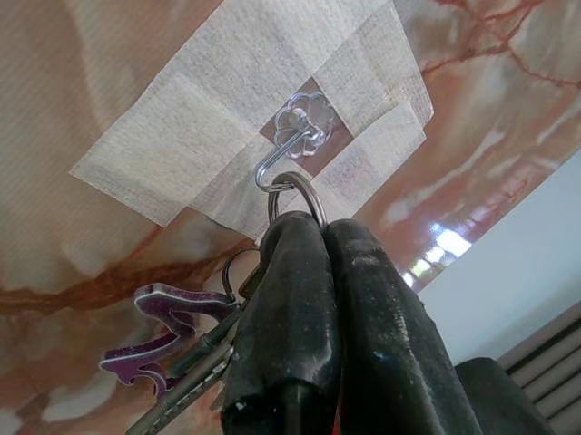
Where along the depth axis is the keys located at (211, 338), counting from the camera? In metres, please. ~0.124 m
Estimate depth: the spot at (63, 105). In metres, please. ~0.089 m
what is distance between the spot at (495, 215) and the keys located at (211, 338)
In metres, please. ~0.253 m
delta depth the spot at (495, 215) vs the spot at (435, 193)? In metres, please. ~0.073 m
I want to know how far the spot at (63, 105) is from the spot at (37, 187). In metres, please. ~0.024 m
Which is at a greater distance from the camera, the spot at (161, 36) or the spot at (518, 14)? the spot at (518, 14)
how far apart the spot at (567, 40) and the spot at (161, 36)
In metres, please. ~0.205 m
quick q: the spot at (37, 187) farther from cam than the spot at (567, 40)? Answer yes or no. no
